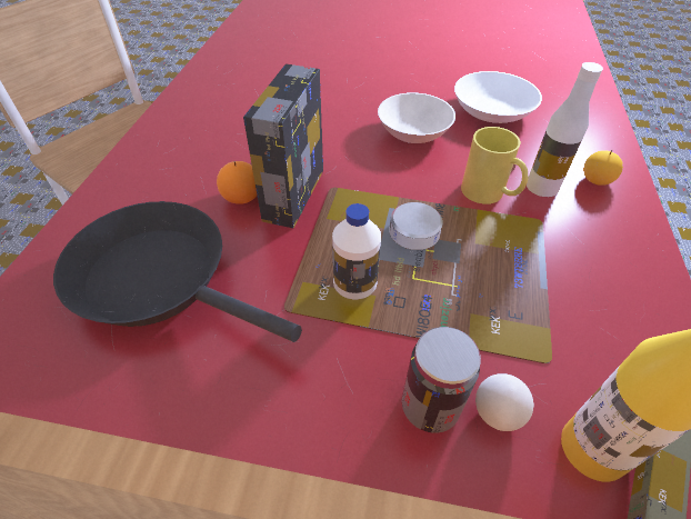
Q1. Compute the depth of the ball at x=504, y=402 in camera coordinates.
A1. 0.527m

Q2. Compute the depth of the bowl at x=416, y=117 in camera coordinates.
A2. 1.009m

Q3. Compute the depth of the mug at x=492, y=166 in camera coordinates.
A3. 0.776m

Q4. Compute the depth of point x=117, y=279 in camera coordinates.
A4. 0.714m

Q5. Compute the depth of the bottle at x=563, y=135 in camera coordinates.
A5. 0.757m

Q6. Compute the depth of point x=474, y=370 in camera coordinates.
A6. 0.477m

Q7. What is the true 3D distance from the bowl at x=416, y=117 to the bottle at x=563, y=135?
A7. 0.340m

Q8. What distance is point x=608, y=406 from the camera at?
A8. 0.460m

